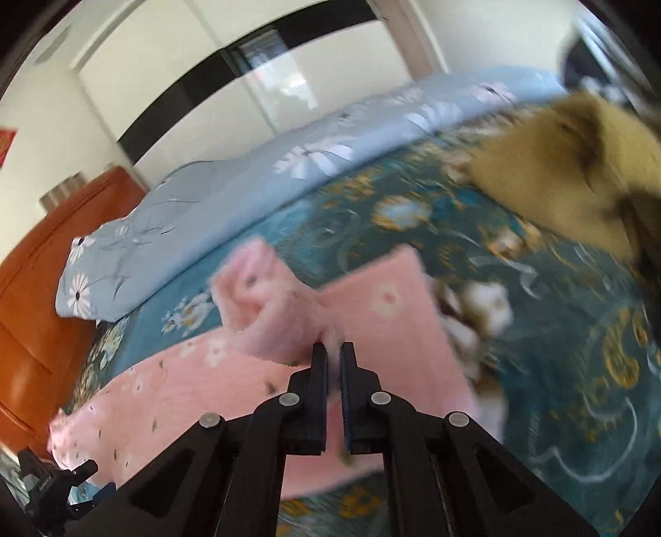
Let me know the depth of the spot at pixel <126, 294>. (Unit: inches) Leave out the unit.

22.4

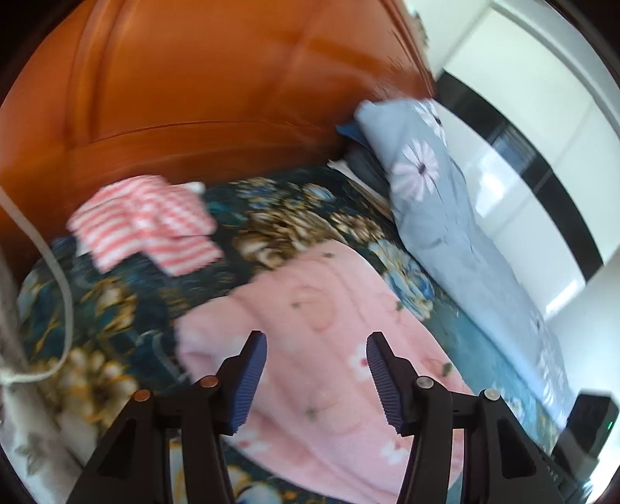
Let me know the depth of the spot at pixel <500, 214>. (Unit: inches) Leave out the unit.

52.4

